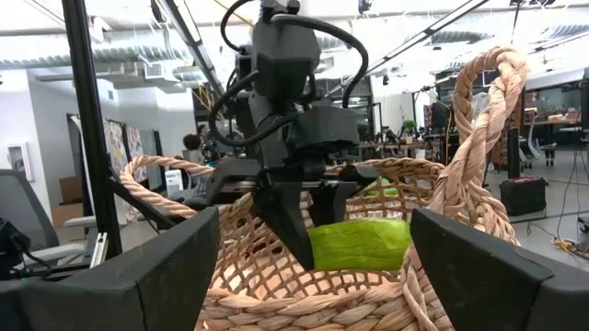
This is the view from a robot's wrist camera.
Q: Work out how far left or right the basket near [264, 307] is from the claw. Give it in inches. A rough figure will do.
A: 1 in left
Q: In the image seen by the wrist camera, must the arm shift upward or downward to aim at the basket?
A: down
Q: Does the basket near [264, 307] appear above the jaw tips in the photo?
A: no
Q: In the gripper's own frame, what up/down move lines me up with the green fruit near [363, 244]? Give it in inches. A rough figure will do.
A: 3 in down
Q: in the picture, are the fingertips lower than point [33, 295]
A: no
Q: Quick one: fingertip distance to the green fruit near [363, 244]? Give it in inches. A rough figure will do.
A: 5 in
